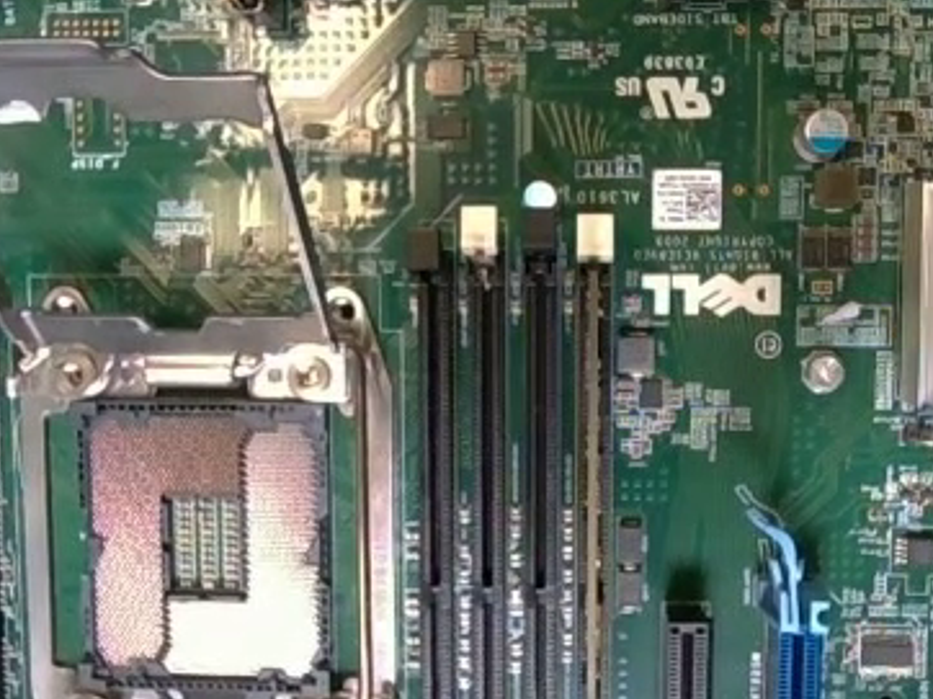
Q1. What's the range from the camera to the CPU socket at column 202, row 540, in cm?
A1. Estimated at 20.4 cm.

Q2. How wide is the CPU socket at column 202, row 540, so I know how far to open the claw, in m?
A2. 0.049 m

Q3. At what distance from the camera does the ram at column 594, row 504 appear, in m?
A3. Roughly 0.198 m from the viewpoint.

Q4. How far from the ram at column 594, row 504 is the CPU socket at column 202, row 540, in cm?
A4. That's roughly 7.9 cm.

